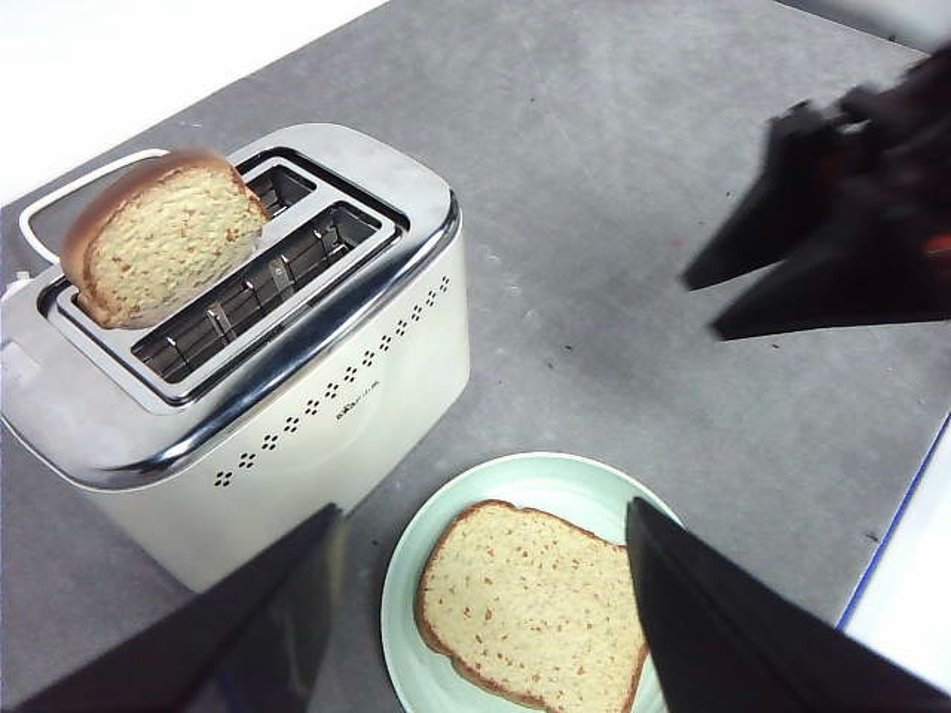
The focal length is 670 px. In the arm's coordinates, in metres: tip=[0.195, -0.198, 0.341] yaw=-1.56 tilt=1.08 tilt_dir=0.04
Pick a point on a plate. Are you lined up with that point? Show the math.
Plate: at (575, 489)
Going straight down, the gripper lands: below the picture
Gap right in the picture ≈ 0.045 m
Gap up in the picture ≈ 0.183 m
Picture right, in the arm's axes = (cos(yaw), sin(yaw)) = (cos(-1.56), sin(-1.56)) = (0.011, -1.000)
Picture up, in the arm's axes = (-sin(yaw), cos(yaw)) = (1.000, 0.011)
Move = gap right × picture right + gap up × picture up = 0.045 × (0.011, -1.000) + 0.183 × (1.000, 0.011) = (0.183, -0.043) m
Target = tip + move = (0.195, -0.198) + (0.183, -0.043) = (0.378, -0.241) m
Distance to move = √(0.183² + (-0.043)²) = 0.188 m
Lined up (within 0.02 m)? 0.188 ≥ 0.02, so no
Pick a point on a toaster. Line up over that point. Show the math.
Toaster: at (213, 424)
Going straight down, the gripper lands: below the picture
Gap right in the picture ≈ -0.131 m
Gap up in the picture ≈ 0.118 m
Picture right, in the arm's axes = (cos(yaw), sin(yaw)) = (cos(-1.56), sin(-1.56)) = (0.011, -1.000)
Picture up, in the arm's axes = (-sin(yaw), cos(yaw)) = (1.000, 0.011)
Move = gap right × picture right + gap up × picture up = -0.131 × (0.011, -1.000) + 0.118 × (1.000, 0.011) = (0.117, 0.132) m
Target = tip + move = (0.195, -0.198) + (0.117, 0.132) = (0.312, -0.066) m
Distance to move = √(0.117² + 0.132²) = 0.176 m
Lined up before the move (within 0.02 m)? 0.176 ≥ 0.02, so no
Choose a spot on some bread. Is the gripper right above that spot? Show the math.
Bread: at (180, 219)
Going straight down, the gripper lands: below the picture
Gap right in the picture ≈ -0.164 m
Gap up in the picture ≈ 0.226 m
Picture right, in the arm's axes = (cos(yaw), sin(yaw)) = (cos(-1.56), sin(-1.56)) = (0.011, -1.000)
Picture up, in the arm's axes = (-sin(yaw), cos(yaw)) = (1.000, 0.011)
Move = gap right × picture right + gap up × picture up = -0.164 × (0.011, -1.000) + 0.226 × (1.000, 0.011) = (0.224, 0.166) m
Target = tip + move = (0.195, -0.198) + (0.224, 0.166) = (0.419, -0.032) m
Distance to move = √(0.224² + 0.166²) = 0.279 m
Lined up (within 0.02 m)? 0.279 ≥ 0.02, so no
